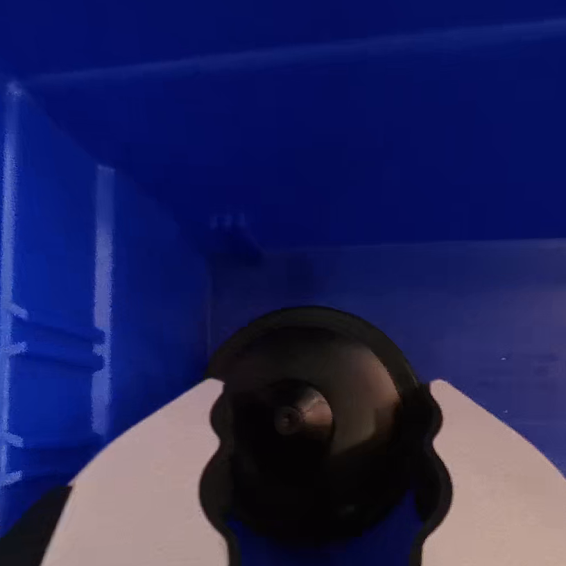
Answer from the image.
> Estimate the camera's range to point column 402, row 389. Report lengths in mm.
approx. 138 mm
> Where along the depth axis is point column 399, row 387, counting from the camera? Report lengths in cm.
approx. 13.8 cm
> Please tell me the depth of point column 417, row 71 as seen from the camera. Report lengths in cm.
approx. 10.7 cm
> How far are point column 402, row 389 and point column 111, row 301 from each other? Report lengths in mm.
approx. 72 mm
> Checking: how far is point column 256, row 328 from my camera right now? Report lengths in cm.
approx. 15.6 cm
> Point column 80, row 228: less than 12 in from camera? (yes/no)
yes
